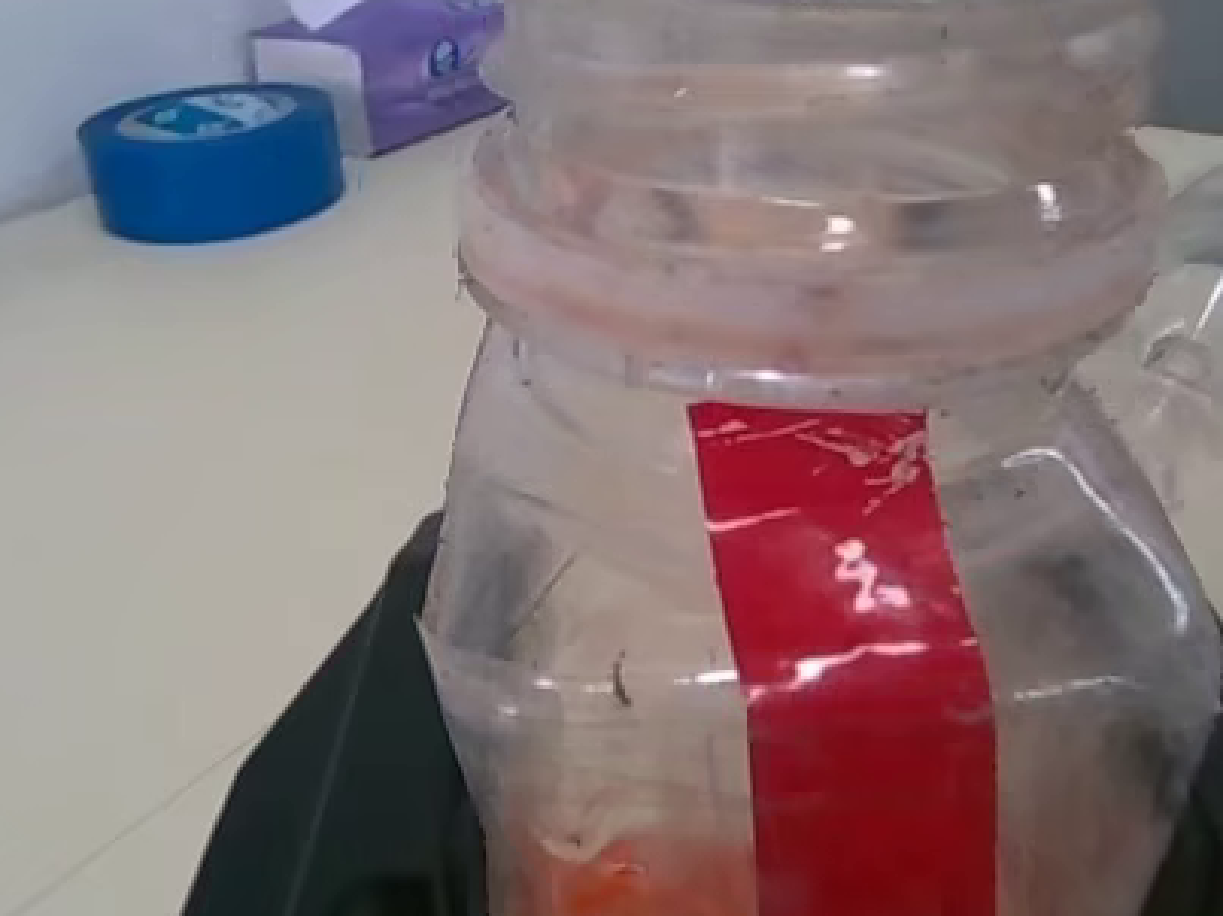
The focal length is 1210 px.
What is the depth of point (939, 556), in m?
0.061
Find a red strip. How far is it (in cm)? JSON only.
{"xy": [869, 699], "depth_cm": 5.7}
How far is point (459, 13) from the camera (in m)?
0.669
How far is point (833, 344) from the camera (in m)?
0.062
